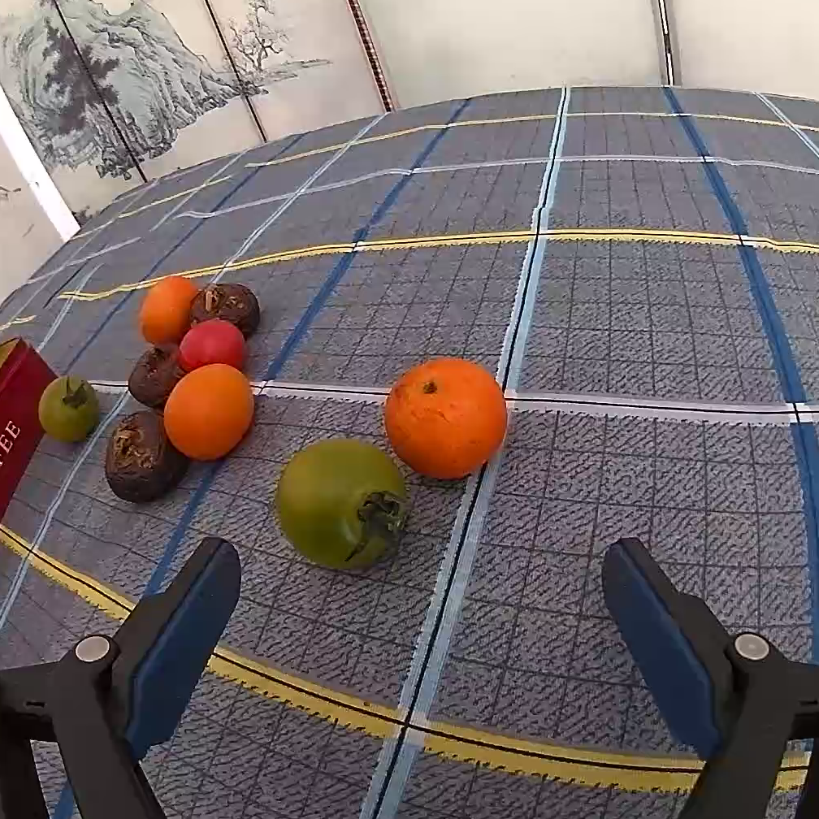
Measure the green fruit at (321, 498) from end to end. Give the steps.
Actual size: about 3.6 cm
Edge pixels: (276, 487), (406, 519)
Size in the image = sqrt((406 - 276)^2 + (519 - 487)^2) = 134 px
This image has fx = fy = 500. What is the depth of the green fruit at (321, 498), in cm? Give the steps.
Distance = focal length * actual size / size in the image = 500 * 3.6 / 134 = 13.4 cm
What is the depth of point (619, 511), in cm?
13.2
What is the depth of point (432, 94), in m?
0.747
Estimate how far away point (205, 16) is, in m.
0.836
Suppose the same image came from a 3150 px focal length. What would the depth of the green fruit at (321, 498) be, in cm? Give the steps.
Distance = focal length * actual size / size in the image = 3150 * 3.6 / 134 = 84.6 cm
